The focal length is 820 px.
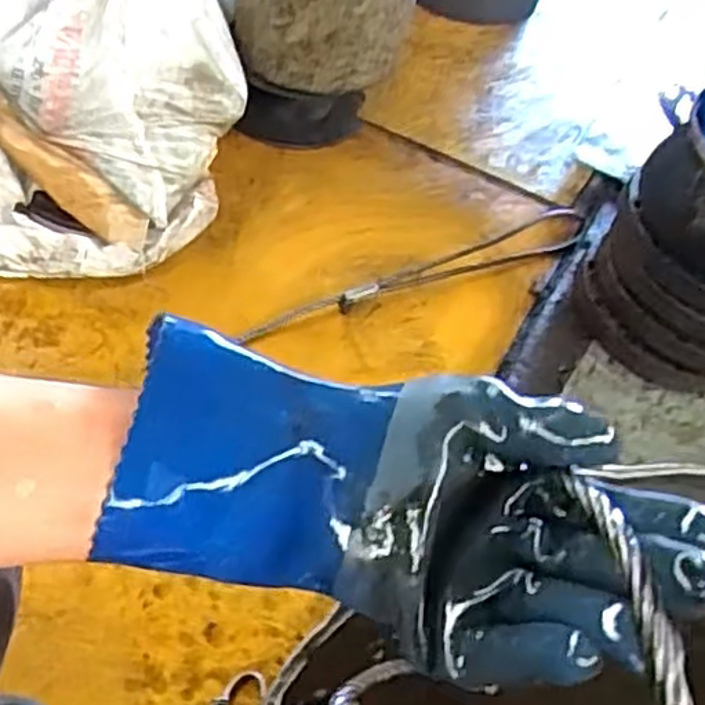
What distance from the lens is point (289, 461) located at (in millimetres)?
327

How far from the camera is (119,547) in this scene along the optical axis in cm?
31.9

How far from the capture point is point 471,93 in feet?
5.034

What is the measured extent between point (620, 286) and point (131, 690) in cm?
76.1

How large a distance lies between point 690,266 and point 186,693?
751 millimetres

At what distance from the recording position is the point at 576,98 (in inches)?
59.24

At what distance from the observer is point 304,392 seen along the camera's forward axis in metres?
0.337

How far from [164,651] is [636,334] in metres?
0.699

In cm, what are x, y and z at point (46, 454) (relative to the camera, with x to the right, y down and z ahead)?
(-11.9, 4.0, 30.2)

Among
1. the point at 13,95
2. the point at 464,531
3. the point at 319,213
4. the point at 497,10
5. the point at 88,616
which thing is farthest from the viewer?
the point at 497,10

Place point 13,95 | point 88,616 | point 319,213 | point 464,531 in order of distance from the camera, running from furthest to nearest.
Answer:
point 319,213 > point 13,95 > point 88,616 > point 464,531

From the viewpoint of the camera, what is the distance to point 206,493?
322 mm

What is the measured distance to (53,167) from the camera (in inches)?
43.27

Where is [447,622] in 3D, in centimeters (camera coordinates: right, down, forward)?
(3.4, 10.6, 33.7)

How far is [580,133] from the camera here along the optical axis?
1449mm

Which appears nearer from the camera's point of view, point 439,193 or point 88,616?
point 88,616

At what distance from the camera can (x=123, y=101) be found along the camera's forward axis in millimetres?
1101

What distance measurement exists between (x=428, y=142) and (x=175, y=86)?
0.459m

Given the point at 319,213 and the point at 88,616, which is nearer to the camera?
the point at 88,616

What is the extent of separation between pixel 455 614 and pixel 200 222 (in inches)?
36.50

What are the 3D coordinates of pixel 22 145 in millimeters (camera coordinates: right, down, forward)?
(-461, -291, 1087)

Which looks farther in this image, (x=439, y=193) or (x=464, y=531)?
(x=439, y=193)

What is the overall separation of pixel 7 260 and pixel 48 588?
1.538 ft
